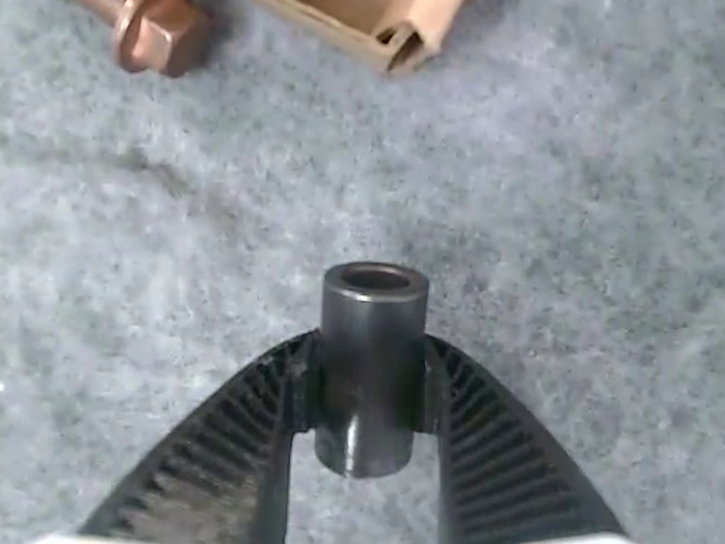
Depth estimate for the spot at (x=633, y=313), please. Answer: 13.9 centimeters
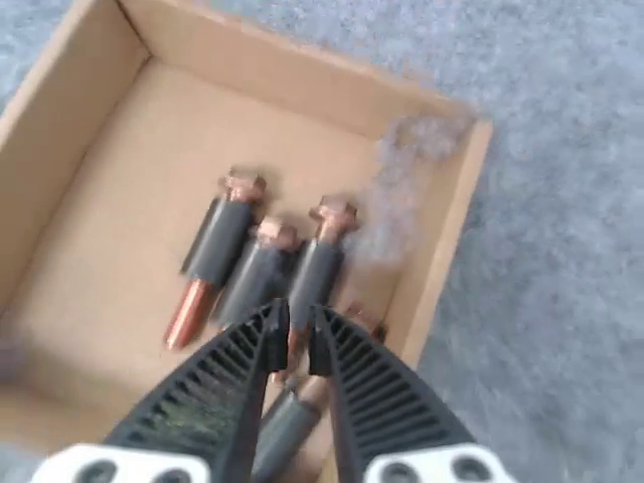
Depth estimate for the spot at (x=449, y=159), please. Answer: 18.2 centimeters
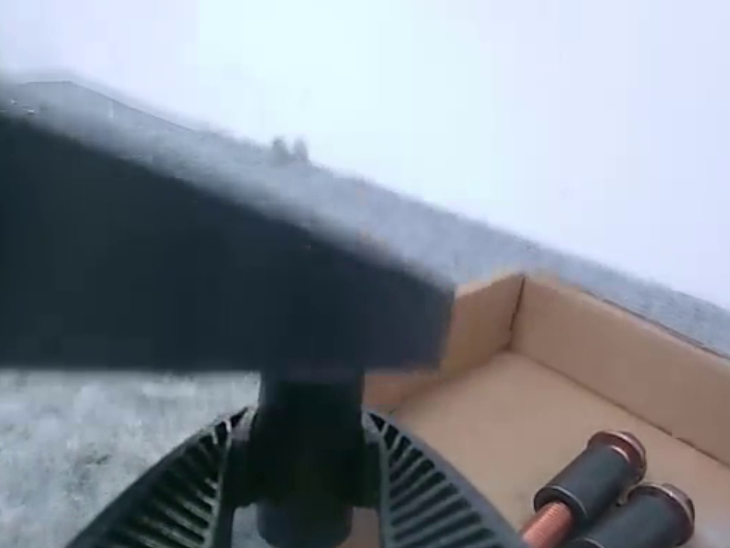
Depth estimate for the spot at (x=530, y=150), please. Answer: 43.7 centimeters
